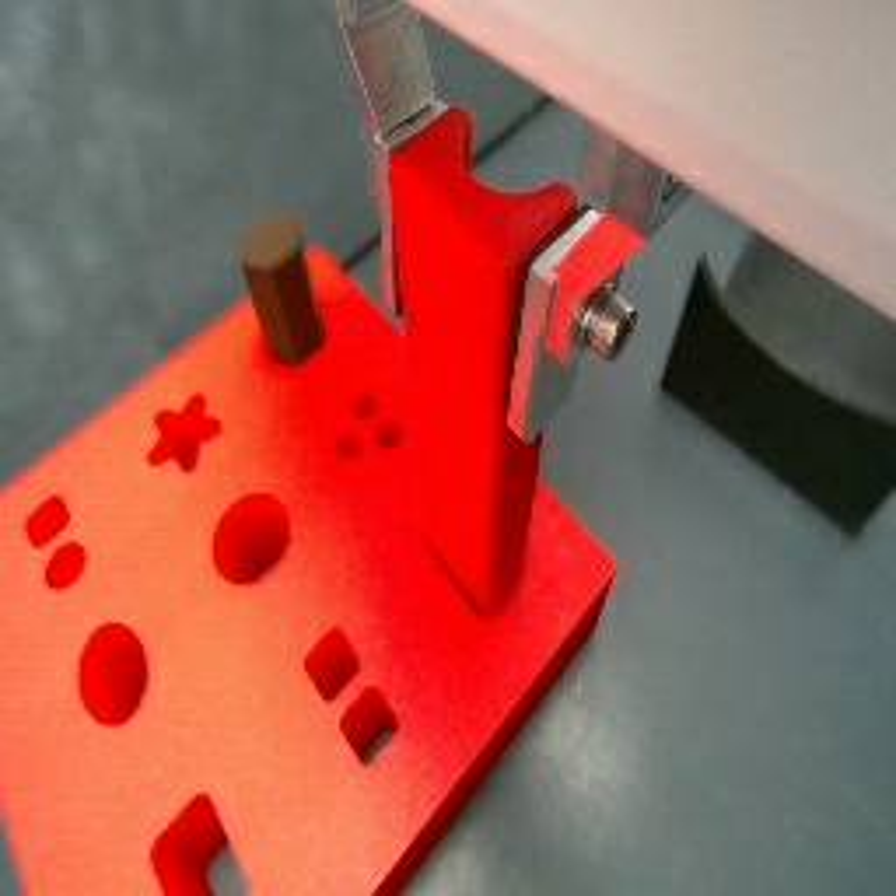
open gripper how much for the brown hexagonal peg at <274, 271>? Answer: 2.9 cm
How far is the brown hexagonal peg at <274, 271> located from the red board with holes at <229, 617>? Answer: 12.2 cm
